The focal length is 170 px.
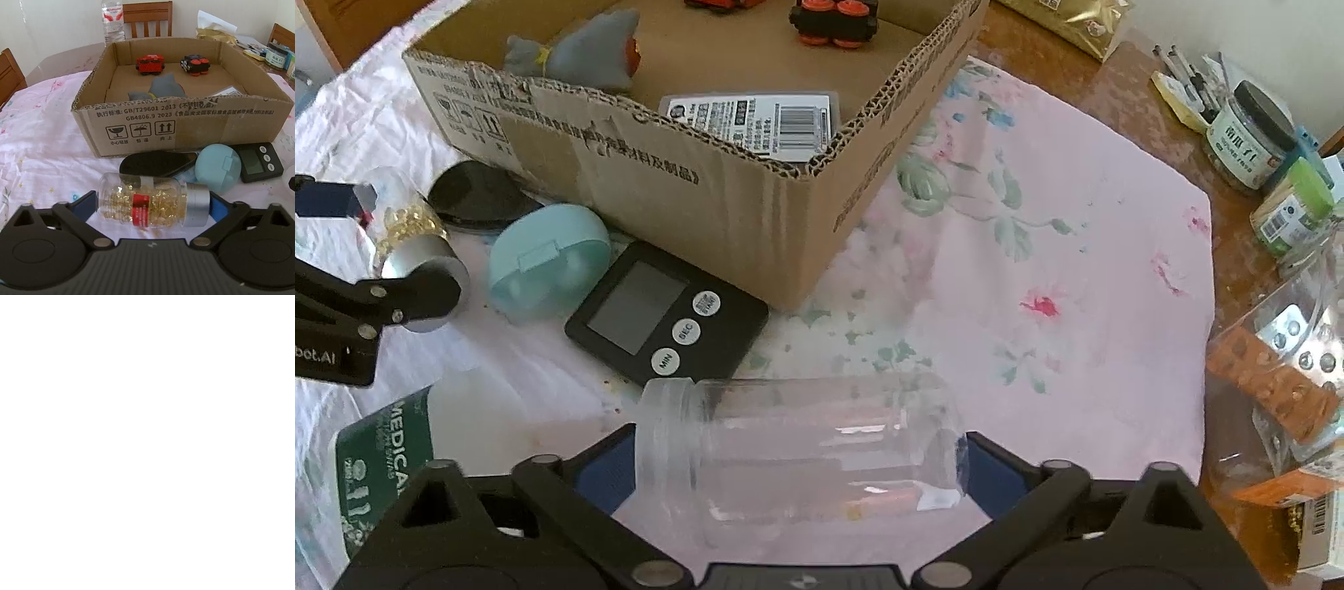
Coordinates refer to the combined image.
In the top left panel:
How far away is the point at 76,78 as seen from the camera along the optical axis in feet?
1.11

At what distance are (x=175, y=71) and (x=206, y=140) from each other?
0.631ft

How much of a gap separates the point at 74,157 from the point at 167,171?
0.12 m

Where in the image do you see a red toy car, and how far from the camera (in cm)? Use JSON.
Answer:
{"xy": [150, 64], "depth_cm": 28.4}

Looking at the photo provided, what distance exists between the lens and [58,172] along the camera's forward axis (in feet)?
0.62

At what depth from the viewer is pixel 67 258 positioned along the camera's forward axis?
0.04 m

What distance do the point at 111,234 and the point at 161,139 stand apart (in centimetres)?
11.0

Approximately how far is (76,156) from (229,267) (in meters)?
0.20

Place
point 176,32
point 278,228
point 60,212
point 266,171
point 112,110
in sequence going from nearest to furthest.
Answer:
point 278,228
point 60,212
point 112,110
point 266,171
point 176,32

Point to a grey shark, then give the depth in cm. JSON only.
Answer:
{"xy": [163, 89], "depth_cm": 19.1}

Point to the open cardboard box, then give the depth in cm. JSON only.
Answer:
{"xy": [176, 127], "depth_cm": 16.5}

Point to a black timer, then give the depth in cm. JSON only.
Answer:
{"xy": [258, 162], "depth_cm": 17.5}

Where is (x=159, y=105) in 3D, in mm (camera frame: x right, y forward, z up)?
(11, 144, 36)

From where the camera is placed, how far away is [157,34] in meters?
1.01

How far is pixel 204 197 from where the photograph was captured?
11.9 cm

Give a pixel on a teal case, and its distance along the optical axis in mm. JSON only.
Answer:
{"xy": [218, 167], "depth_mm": 160}

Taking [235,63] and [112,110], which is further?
[235,63]

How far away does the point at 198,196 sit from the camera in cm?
12.1

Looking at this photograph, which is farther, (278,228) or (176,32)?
(176,32)

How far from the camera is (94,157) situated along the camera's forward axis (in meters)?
0.20

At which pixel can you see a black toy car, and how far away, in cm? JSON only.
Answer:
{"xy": [195, 64], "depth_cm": 27.5}

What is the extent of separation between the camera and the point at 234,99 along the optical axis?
0.14 metres

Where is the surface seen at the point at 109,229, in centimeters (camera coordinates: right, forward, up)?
(-3.8, 14.7, -7.9)
